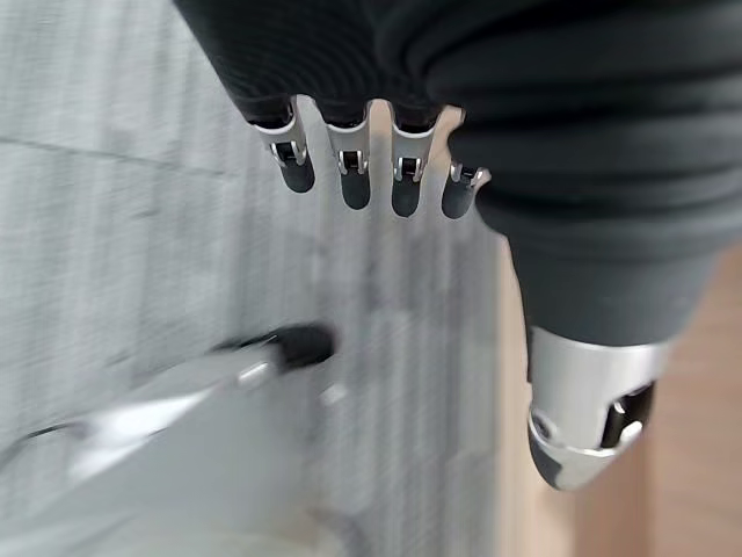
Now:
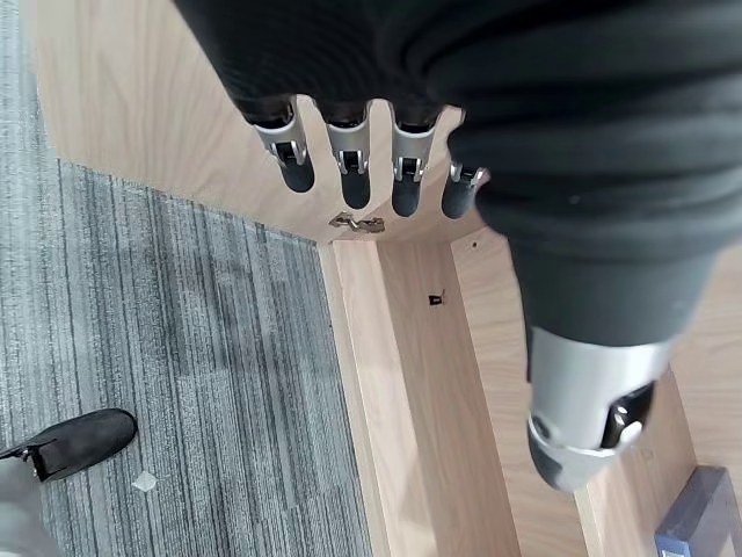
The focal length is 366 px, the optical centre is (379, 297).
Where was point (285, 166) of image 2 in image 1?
on the gripper
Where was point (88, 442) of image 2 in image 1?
[306, 344]
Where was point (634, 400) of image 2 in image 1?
on the gripper
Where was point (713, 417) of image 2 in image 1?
out of view
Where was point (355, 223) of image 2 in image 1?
hidden
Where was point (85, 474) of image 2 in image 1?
[297, 369]
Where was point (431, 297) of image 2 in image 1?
hidden
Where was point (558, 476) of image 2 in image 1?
on the gripper
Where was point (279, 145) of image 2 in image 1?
on the gripper
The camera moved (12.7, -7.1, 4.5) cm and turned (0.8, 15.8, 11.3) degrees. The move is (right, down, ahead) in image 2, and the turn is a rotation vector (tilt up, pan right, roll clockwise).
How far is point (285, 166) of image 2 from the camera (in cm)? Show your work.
Same point in image 1: it moves with the camera, so can't triangulate
Estimated depth ≈ 15.4 cm
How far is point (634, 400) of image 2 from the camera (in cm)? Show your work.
Same point in image 1: it moves with the camera, so can't triangulate
Estimated depth ≈ 7.2 cm
